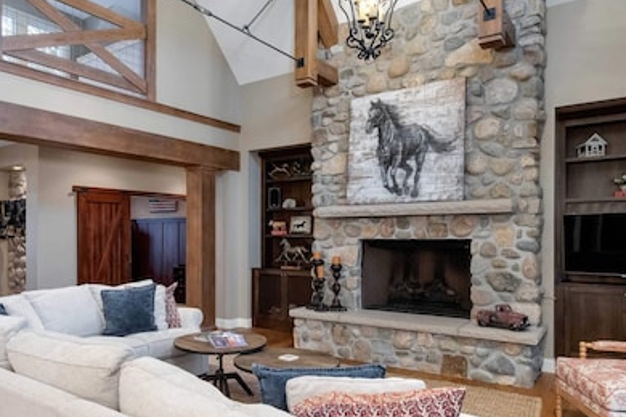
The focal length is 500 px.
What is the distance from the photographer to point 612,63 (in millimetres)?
4830

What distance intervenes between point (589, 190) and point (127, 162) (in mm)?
5957

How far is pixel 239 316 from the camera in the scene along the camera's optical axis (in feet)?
22.6

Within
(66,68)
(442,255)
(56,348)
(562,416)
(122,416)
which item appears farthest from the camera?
(442,255)

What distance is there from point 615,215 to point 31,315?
5191mm

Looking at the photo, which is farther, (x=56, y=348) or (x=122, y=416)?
(x=56, y=348)

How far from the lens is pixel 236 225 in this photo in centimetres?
698

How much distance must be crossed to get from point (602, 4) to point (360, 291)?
353cm

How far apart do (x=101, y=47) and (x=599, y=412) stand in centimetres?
544

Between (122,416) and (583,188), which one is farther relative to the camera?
(583,188)

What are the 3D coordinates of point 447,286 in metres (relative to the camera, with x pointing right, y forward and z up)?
(1.48, 5.78, -0.89)

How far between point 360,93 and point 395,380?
14.7ft

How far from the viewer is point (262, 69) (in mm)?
6806

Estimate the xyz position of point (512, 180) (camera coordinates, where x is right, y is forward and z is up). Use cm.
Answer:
(184, 493, 25)

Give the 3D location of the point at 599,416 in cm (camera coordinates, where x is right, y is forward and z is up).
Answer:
(169, 314, -125)

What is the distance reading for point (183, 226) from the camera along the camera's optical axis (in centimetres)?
915

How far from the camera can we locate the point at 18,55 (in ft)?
14.5

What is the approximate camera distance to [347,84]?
587cm

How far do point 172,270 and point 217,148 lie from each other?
3.48m

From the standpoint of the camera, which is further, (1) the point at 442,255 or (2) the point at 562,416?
(1) the point at 442,255

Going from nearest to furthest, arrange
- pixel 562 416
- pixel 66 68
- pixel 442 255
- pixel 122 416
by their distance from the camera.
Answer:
1. pixel 122 416
2. pixel 562 416
3. pixel 66 68
4. pixel 442 255

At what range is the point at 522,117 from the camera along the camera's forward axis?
488 cm

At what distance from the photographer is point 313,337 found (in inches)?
219
